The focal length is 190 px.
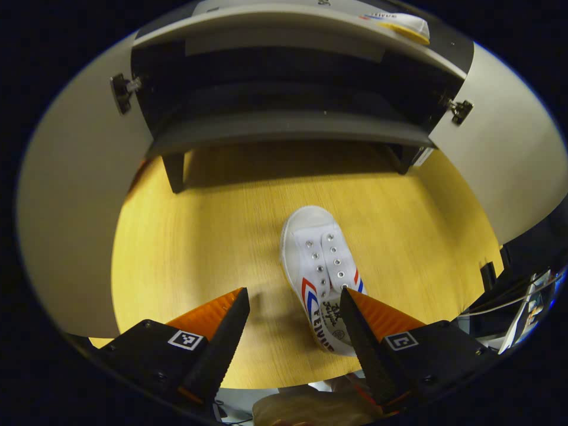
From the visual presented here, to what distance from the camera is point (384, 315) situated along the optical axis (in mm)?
93

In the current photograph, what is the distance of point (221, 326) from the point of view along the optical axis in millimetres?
90

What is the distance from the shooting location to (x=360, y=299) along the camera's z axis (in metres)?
0.119

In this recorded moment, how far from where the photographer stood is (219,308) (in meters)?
0.111

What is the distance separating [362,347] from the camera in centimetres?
7.7

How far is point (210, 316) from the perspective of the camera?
0.100m

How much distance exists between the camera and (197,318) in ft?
0.312

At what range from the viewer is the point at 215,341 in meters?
0.074
